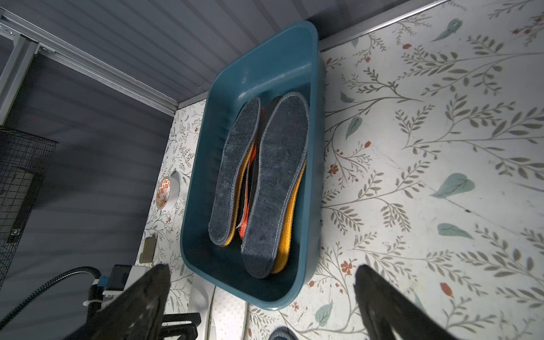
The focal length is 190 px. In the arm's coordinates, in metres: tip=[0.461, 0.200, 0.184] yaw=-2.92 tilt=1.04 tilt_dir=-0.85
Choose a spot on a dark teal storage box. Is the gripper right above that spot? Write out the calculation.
Dark teal storage box: at (282, 66)
Spot straight below the gripper: (359, 263)
Offset right in the picture ≈ -0.064 m
Offset up in the picture ≈ 0.293 m
Picture right, in the arm's axes = (cos(yaw), sin(yaw)) = (cos(-2.92), sin(-2.92)) = (-0.976, -0.220)
Picture up, in the arm's axes = (-sin(yaw), cos(yaw)) = (0.220, -0.976)
Move = offset right · picture right + offset up · picture up = -0.064 · (-0.976, -0.220) + 0.293 · (0.220, -0.976) = (0.127, -0.272) m
Target = tip + move = (0.461, 0.200) + (0.127, -0.272) = (0.588, -0.072) m
Distance to move = √(0.127² + (-0.272)²) = 0.300 m
Lined up (within 0.02 m)? 0.300 ≥ 0.02, so no
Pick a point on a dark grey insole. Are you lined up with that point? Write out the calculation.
Dark grey insole: at (284, 140)
Spot straight below the gripper: (359, 263)
Offset right in the picture ≈ -0.067 m
Offset up in the picture ≈ 0.153 m
Picture right, in the arm's axes = (cos(yaw), sin(yaw)) = (cos(-2.92), sin(-2.92)) = (-0.976, -0.220)
Picture up, in the arm's axes = (-sin(yaw), cos(yaw)) = (0.220, -0.976)
Move = offset right · picture right + offset up · picture up = -0.067 · (-0.976, -0.220) + 0.153 · (0.220, -0.976) = (0.099, -0.135) m
Target = tip + move = (0.461, 0.200) + (0.099, -0.135) = (0.560, 0.065) m
Distance to move = √(0.099² + (-0.135)²) = 0.167 m
Lined up (within 0.02 m)? 0.167 ≥ 0.02, so no
